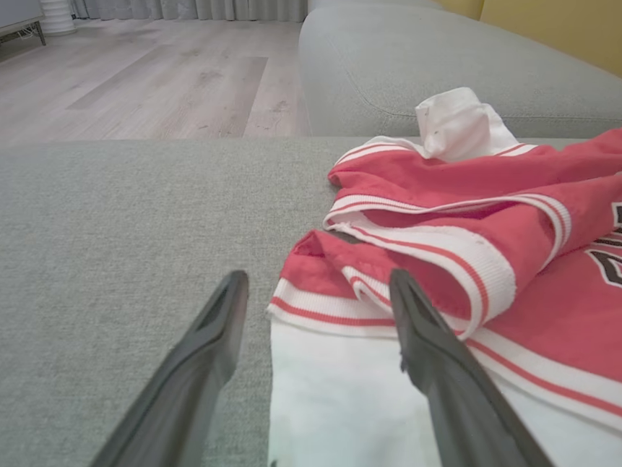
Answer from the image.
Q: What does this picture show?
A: A gripper's two dark fingers are held over a crumpled red and white garment lying on a grey cushioned surface, with a pale wood floor behind.
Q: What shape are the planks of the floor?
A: They are long, narrow rectangles.
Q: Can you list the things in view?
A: There is a red and white garment, a grey upholstered sofa, a bit of yellow upholstery, a pale wood floor, and two gripper fingers.
Q: What's the 3D distance the wooden floor seen at column 142, row 78 to the spot at column 442, row 262? Answer in a sentence.
A: The estimated distance from the spot at column 442, row 262 to the wooden floor seen at column 142, row 78 is 195.1 centimeters.
